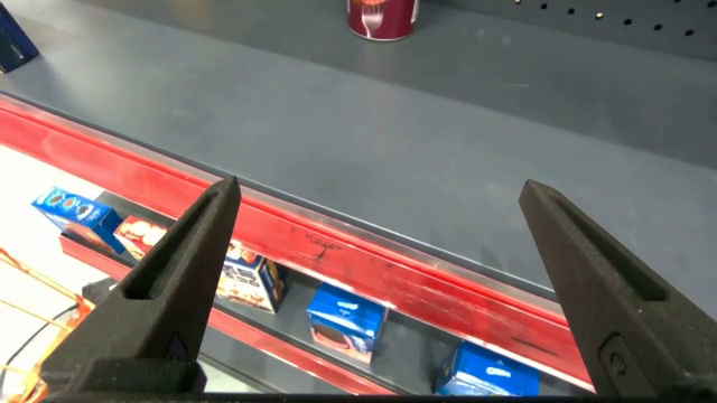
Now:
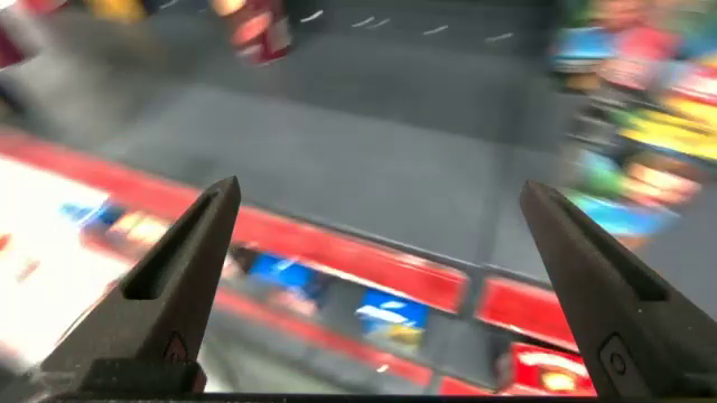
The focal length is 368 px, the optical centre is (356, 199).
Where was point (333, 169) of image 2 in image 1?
hidden
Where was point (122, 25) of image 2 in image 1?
out of view
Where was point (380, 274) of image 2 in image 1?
hidden
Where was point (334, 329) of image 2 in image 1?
[398, 383]
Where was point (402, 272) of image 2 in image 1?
hidden
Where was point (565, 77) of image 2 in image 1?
out of view
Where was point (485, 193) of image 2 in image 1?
out of view
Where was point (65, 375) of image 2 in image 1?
on the gripper
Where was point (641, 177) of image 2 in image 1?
out of view
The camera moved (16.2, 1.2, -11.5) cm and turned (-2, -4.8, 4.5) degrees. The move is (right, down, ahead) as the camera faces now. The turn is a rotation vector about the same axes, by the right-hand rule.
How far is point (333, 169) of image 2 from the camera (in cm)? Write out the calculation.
In image 1: hidden, so can't triangulate
Depth by eye: about 35.8 cm
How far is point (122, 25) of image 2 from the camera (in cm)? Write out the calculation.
In image 1: out of view, so can't triangulate
Depth by eye: about 55.0 cm
